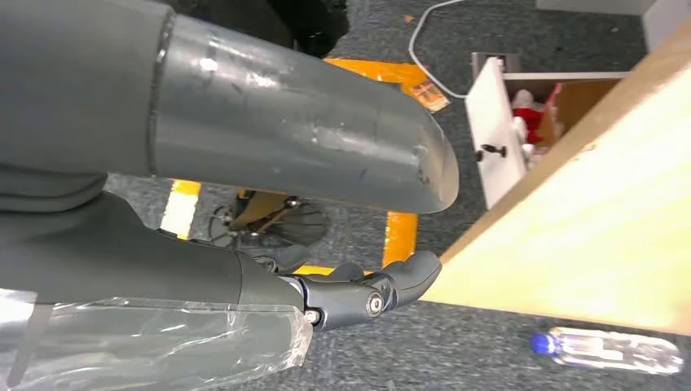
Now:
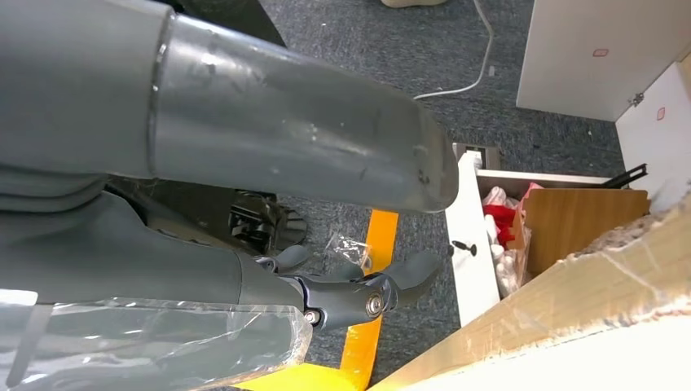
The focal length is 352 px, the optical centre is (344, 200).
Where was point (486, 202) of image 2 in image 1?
[513, 105]
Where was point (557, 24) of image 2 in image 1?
out of view
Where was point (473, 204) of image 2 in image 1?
[500, 107]
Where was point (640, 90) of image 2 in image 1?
out of view
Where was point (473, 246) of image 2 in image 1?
[503, 148]
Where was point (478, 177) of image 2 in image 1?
[504, 80]
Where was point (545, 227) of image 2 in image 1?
[576, 121]
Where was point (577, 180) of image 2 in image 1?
[604, 76]
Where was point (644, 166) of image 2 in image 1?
hidden
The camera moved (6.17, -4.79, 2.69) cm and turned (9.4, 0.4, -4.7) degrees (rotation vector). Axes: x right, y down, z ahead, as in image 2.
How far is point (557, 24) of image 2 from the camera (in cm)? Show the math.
In image 1: out of view, so can't triangulate
Depth ≈ 75.9 cm
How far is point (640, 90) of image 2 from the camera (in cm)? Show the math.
In image 1: out of view, so can't triangulate
Depth ≈ 84.4 cm
